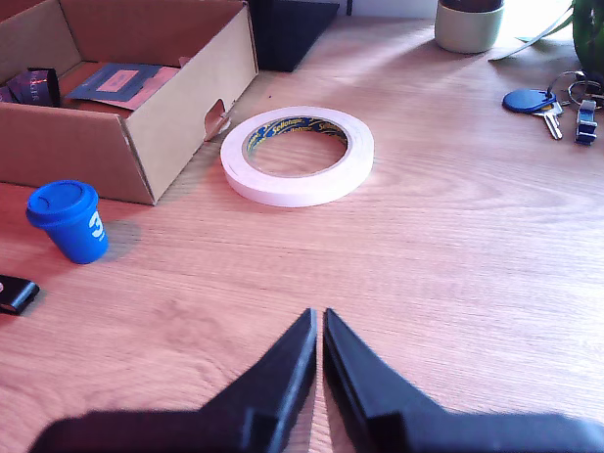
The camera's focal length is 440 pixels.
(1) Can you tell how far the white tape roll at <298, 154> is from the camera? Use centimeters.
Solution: Around 34.1 cm
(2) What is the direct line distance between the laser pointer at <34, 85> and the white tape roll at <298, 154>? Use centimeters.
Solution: Around 23.3 cm
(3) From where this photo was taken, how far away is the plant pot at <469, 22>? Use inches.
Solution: Around 17.0 in
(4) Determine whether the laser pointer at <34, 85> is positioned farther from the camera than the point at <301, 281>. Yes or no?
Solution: Yes
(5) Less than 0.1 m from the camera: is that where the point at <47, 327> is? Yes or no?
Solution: No
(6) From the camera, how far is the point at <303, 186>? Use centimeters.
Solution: Around 29.3 cm
